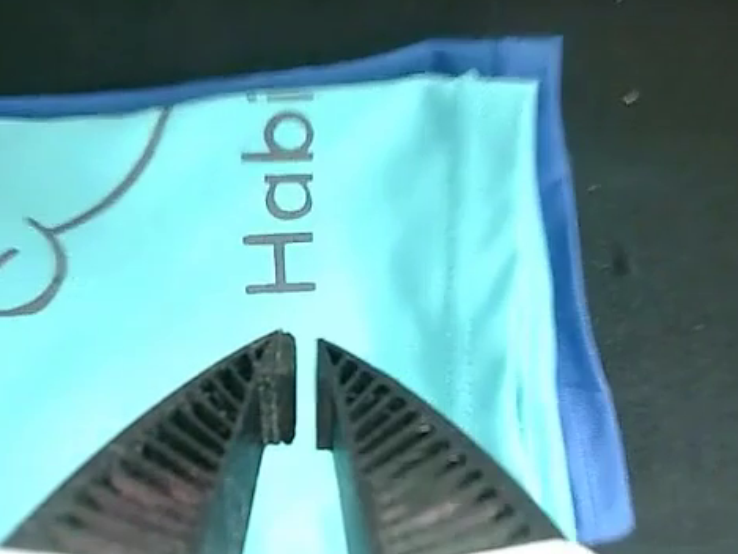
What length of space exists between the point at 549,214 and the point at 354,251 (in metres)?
0.066

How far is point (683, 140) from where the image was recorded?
0.258 metres

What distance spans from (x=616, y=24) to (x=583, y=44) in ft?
0.048

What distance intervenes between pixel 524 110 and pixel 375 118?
0.155 feet

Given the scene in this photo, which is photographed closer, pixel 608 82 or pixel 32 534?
pixel 32 534

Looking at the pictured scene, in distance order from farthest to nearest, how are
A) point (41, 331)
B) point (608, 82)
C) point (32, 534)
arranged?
point (608, 82)
point (41, 331)
point (32, 534)

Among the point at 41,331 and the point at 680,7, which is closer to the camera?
the point at 41,331

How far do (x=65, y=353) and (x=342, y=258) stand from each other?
86mm

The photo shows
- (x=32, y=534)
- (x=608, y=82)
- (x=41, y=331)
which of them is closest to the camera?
(x=32, y=534)

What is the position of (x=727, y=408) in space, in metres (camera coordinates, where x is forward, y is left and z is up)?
(0.253, -0.120, -0.044)

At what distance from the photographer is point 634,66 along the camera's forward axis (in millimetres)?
256

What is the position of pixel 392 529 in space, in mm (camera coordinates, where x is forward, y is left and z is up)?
(86, -3, -30)

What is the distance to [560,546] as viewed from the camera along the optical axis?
8.2 centimetres

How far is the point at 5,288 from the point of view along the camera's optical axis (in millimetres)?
201

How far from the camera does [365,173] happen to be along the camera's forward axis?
0.736ft

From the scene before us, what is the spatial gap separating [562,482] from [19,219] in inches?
7.03

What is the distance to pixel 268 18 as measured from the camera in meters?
0.232

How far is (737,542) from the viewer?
0.251 meters

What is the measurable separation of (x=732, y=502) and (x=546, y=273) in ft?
0.336

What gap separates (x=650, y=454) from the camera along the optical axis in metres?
0.248

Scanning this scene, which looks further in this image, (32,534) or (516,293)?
(516,293)

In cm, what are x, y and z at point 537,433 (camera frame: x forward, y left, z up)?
(21.8, -4.9, -4.6)

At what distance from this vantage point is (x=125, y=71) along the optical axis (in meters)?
0.222
